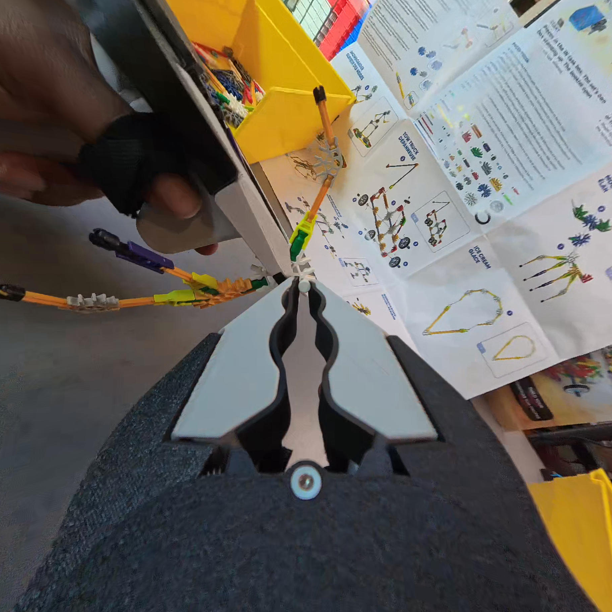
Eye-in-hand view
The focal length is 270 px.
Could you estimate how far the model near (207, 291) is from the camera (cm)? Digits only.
14.4

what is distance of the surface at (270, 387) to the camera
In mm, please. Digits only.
75

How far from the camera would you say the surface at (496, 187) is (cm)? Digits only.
33.9

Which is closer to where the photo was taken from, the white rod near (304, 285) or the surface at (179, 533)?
surface at (179, 533)

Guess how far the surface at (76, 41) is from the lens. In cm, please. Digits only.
9.6

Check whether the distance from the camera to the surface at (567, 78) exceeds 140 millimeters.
yes

